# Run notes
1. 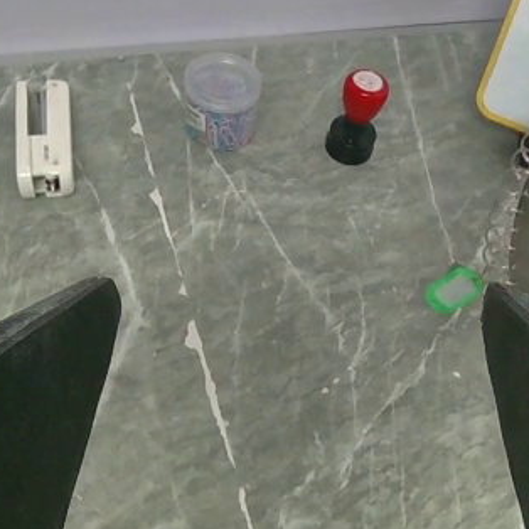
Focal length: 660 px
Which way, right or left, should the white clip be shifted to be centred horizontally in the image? right
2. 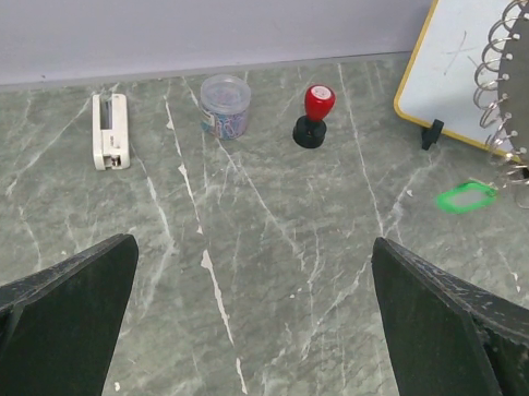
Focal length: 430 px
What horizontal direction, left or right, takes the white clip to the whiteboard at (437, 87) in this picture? right
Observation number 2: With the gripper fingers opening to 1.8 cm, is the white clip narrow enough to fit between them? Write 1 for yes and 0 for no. 0
